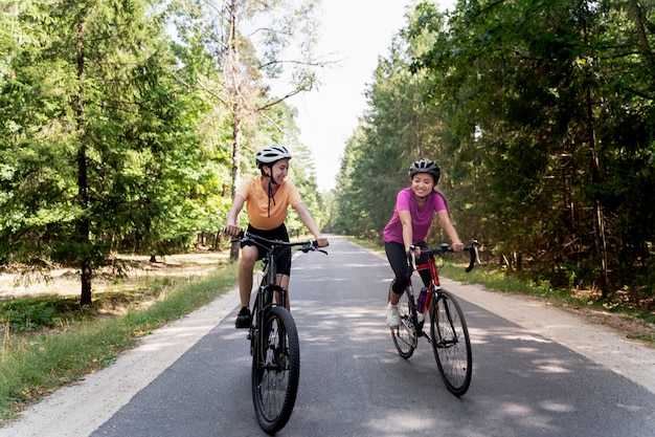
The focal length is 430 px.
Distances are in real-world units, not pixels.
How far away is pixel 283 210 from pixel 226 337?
2.60m

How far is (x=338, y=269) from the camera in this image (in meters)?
15.1

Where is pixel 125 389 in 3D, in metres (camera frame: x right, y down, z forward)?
(-1.83, 1.54, 3.91)

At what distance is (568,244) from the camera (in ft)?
37.1

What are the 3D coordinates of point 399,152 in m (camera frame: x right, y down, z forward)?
(4.68, -4.30, 28.20)

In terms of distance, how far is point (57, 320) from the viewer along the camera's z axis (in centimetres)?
973

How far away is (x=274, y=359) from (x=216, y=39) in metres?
17.0

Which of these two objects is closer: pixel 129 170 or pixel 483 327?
pixel 483 327

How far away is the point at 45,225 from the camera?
32.7 feet

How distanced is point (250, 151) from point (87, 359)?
738 inches

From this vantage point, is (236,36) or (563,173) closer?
(563,173)

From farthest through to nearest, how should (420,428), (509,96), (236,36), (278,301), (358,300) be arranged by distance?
(236,36)
(509,96)
(358,300)
(278,301)
(420,428)

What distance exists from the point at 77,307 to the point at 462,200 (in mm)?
12774

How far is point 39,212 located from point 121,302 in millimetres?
3680

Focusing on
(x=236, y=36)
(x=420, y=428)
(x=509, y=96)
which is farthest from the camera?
(x=236, y=36)

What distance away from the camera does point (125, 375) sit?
14.2ft

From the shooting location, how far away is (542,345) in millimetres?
5090

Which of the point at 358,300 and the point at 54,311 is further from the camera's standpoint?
the point at 54,311

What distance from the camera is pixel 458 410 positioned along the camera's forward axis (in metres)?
3.31

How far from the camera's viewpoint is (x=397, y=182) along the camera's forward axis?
28422 mm

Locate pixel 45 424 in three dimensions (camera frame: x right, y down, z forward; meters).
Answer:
(-2.08, 1.52, 3.19)

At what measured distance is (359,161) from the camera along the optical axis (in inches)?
1547

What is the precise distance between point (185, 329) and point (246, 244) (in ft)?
11.0
